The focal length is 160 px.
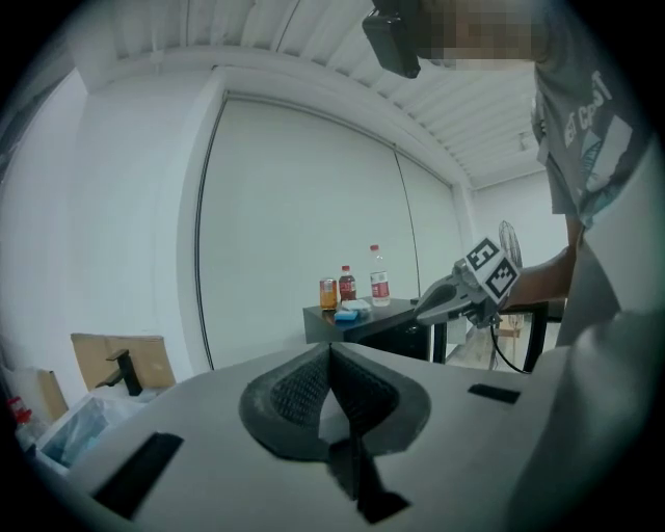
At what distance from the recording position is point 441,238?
1837 mm

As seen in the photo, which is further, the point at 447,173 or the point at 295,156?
the point at 447,173

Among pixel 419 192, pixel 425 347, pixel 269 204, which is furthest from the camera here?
pixel 419 192

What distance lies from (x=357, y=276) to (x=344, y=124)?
141.9 centimetres

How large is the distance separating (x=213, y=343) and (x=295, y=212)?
34.55 inches

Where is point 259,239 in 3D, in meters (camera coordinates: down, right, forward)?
(-0.145, -0.406, 0.817)

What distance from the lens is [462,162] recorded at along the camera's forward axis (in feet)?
6.904

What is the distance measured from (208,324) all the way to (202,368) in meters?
0.249

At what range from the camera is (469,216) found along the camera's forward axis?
2219 mm

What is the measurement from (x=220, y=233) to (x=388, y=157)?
5.668 ft

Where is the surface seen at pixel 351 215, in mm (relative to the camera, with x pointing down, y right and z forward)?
(-371, 143, 1123)

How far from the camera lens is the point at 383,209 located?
51.36 inches

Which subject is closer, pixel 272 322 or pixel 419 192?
pixel 272 322

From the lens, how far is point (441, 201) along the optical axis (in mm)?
2023

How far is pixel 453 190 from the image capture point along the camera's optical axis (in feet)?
7.769

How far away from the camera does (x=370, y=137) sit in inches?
53.38

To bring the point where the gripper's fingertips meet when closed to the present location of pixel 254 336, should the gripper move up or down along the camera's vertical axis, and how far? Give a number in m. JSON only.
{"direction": "down", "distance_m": 0.329}

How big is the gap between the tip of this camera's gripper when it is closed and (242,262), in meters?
0.820

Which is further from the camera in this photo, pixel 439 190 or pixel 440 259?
pixel 439 190

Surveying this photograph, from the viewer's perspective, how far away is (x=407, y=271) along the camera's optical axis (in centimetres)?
138.1

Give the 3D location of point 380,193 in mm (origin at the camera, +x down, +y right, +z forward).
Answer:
(-650, 437, 1309)

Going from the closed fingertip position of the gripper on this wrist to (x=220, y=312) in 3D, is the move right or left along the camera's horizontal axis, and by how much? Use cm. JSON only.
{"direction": "left", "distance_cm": 58.3}

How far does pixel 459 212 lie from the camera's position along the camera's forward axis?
232.5 centimetres

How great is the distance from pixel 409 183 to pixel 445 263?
3.736 ft

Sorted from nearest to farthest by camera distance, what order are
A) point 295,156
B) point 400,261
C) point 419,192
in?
point 295,156 → point 400,261 → point 419,192

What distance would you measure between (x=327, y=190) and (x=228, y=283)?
2.848 feet

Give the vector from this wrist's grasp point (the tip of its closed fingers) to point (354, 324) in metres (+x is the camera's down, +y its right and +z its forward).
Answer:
(0.101, 0.050, 0.282)
